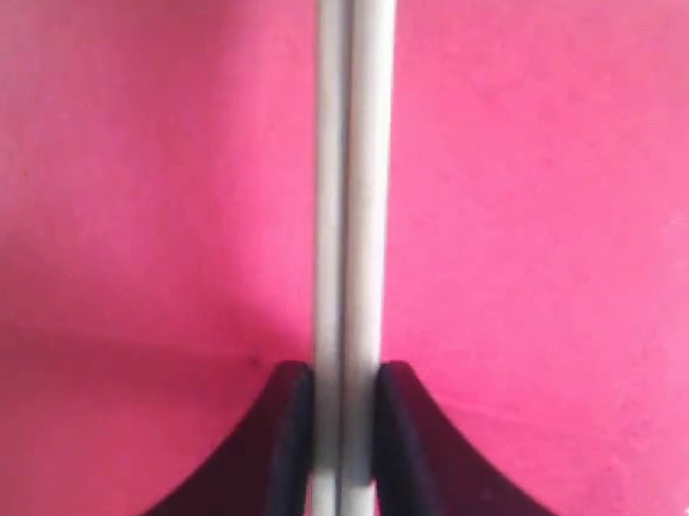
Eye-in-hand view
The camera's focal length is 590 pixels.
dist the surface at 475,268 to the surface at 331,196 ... 54 mm.
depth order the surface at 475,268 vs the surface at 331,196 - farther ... The surface at 475,268.
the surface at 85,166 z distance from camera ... 126 mm.
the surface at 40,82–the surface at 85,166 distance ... 19 mm.
